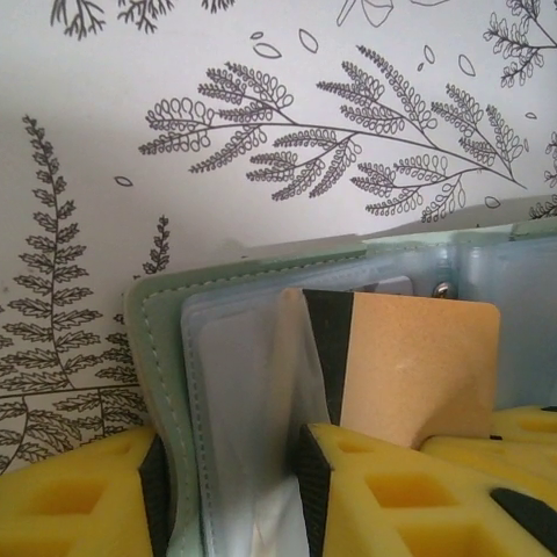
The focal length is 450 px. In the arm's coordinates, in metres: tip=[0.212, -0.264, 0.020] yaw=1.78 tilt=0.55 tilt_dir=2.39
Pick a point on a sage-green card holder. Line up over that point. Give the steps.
Sage-green card holder: pixel (157, 347)
Going straight down, the gripper lands at: (237, 444)
Offset right in the picture ≈ -0.016 m
Offset up in the picture ≈ 0.023 m
Picture right, in the arm's axes = (cos(yaw), sin(yaw)) = (cos(1.78), sin(1.78)) = (-0.208, 0.978)
Picture up, in the arm's axes = (-sin(yaw), cos(yaw)) = (-0.978, -0.208)
Move = offset right * picture right + offset up * picture up = -0.016 * (-0.208, 0.978) + 0.023 * (-0.978, -0.208) = (-0.019, -0.020) m
Goal = tip + move = (0.212, -0.264) + (-0.019, -0.020) = (0.193, -0.284) m
Distance to move = sqrt((-0.019)^2 + (-0.020)^2) = 0.028 m
Lined up to begin with (within 0.02 m)? 0.028 >= 0.02, so no
